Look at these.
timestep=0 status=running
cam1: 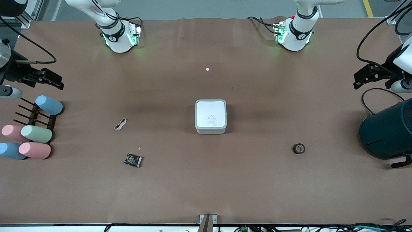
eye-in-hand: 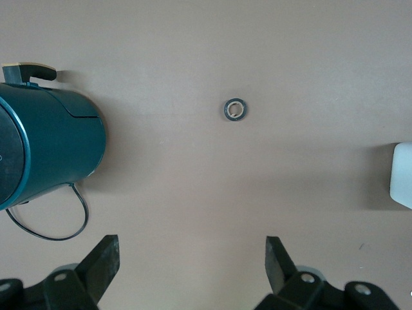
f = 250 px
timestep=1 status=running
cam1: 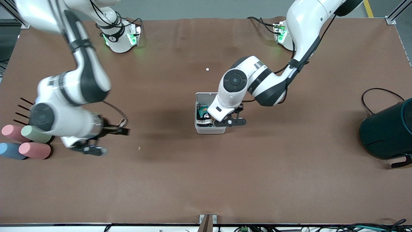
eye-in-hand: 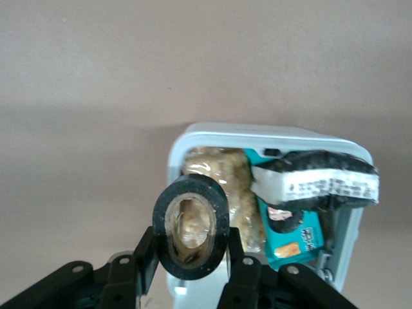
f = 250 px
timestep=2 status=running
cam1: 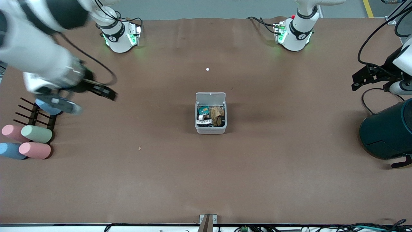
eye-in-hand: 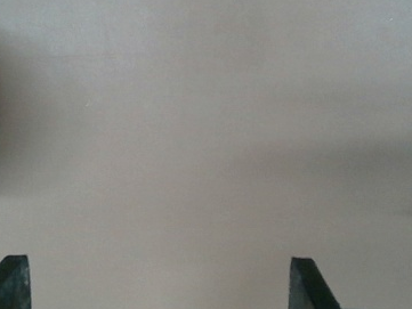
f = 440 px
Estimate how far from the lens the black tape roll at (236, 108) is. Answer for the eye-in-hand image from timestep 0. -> Measured from the camera, the black tape roll at (236, 108) is 596 mm away.
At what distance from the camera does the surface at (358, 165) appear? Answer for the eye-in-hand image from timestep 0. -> The camera sees the surface at (358, 165) at a depth of 600 mm.
